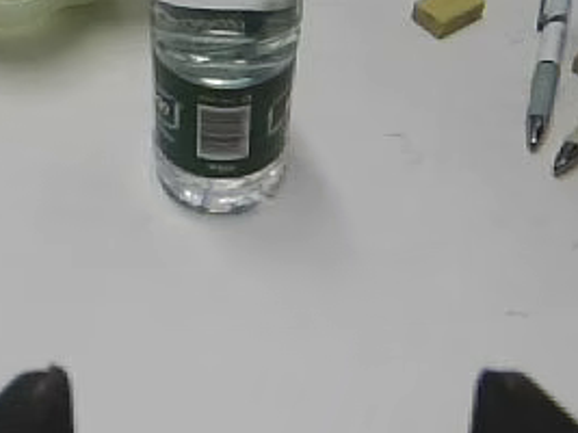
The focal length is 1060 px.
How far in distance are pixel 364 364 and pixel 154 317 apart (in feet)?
0.27

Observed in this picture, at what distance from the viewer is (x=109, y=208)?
0.45m

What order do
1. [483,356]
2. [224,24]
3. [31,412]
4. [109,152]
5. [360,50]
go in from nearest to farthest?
[31,412], [224,24], [483,356], [109,152], [360,50]

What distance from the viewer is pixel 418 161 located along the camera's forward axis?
48.3 centimetres

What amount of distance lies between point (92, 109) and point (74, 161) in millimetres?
33

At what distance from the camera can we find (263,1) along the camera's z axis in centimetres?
37.0

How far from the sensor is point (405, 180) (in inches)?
18.67

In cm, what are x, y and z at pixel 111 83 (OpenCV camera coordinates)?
(-8.4, -6.3, 50.0)

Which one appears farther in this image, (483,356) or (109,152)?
(109,152)

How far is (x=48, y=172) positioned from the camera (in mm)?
462

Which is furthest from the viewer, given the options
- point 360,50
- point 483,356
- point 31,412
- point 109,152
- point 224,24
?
point 360,50

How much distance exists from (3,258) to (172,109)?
94 mm

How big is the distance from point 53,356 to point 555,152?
0.801ft

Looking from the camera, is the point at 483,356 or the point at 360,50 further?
the point at 360,50

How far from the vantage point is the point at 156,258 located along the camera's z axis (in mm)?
435

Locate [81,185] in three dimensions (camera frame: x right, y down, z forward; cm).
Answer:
(-9.0, -1.4, 45.8)

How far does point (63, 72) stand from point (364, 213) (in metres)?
0.16

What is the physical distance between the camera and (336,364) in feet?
1.35

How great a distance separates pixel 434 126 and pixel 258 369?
0.514ft

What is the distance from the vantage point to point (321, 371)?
408 millimetres

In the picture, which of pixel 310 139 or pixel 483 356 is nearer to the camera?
pixel 483 356

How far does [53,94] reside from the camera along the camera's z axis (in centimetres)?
49.3

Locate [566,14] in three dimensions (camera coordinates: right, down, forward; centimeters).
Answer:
(14.2, -10.4, 55.0)
